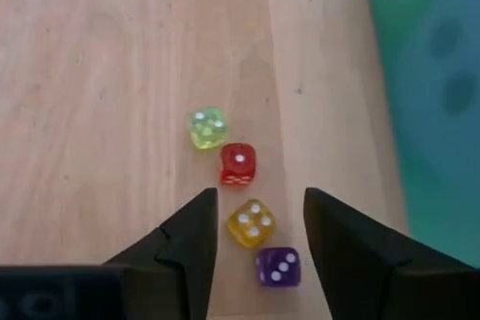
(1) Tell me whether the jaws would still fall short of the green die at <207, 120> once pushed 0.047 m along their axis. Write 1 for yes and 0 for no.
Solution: 0
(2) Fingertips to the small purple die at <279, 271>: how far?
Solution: 26 mm
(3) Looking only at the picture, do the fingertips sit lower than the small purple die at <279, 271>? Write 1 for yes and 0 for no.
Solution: 0
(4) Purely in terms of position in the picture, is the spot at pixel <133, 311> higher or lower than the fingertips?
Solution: lower
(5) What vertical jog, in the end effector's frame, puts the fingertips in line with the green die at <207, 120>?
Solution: up by 21 mm
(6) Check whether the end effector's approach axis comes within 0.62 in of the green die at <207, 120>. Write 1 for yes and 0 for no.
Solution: 0
